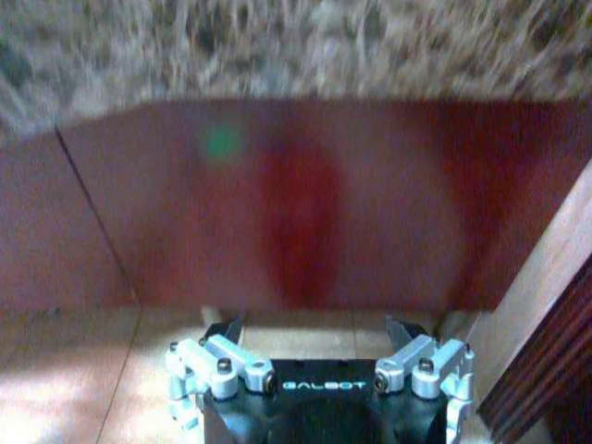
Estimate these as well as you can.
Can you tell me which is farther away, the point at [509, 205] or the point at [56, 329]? The point at [56, 329].
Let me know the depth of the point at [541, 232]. 506 millimeters.
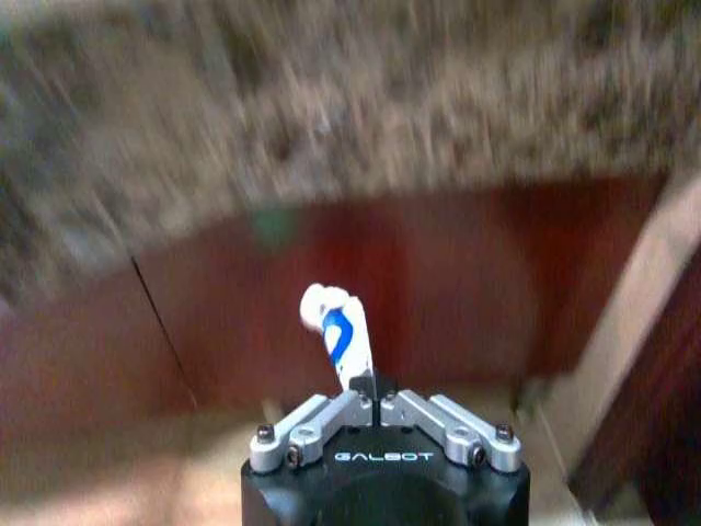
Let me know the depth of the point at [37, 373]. 572 millimeters.
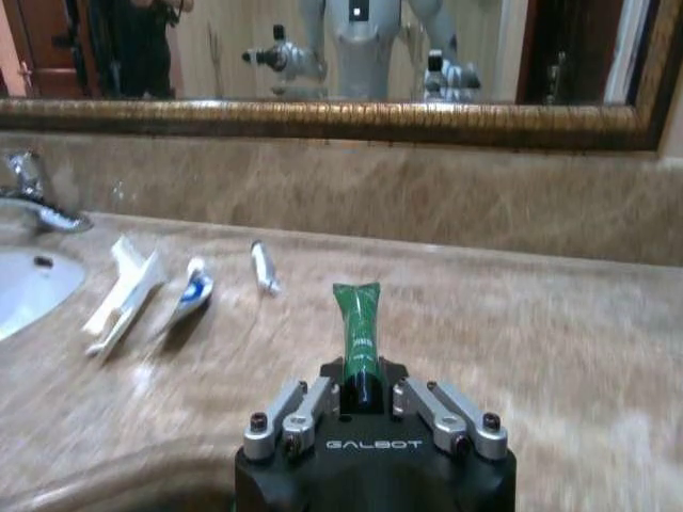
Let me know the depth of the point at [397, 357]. 326 millimeters.
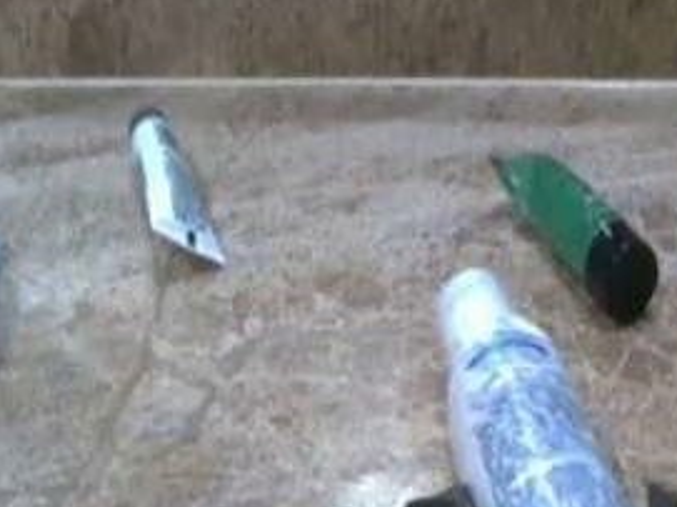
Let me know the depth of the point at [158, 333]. 343 millimeters.
